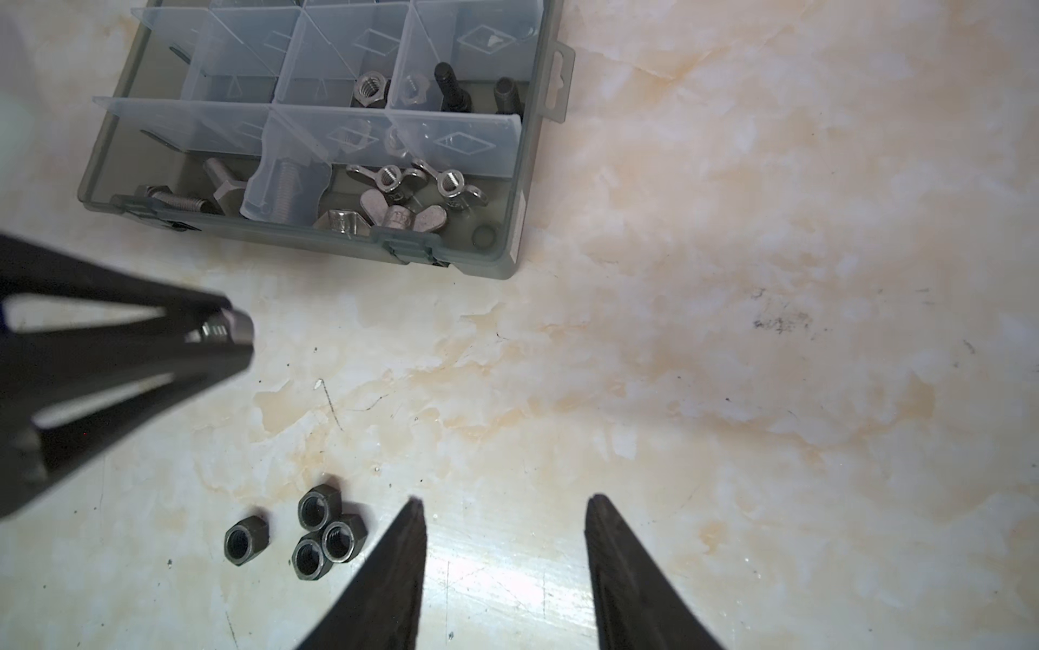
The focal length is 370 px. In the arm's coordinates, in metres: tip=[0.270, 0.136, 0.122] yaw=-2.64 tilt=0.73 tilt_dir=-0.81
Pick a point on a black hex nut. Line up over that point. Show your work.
Black hex nut: pixel (247, 538)
Spot straight below the gripper: (548, 457)
Error right in the image ≈ -0.183 m
Error up in the image ≈ -0.047 m
Image right, in the arm's axes = (cos(yaw), sin(yaw)) = (cos(-2.64), sin(-2.64)) = (-0.877, -0.481)
Image up, in the arm's axes = (-sin(yaw), cos(yaw)) = (0.481, -0.877)
Move = error right × image right + error up × image up = -0.183 × (-0.877, -0.481) + (-0.047) × (0.481, -0.877) = (0.138, 0.129) m
Goal = tip + move = (0.270, 0.136) + (0.138, 0.129) = (0.408, 0.265) m
Distance to move = √(0.138² + 0.129²) = 0.189 m
Lined up to begin with (within 0.02 m)? 0.189 ≥ 0.02, so no
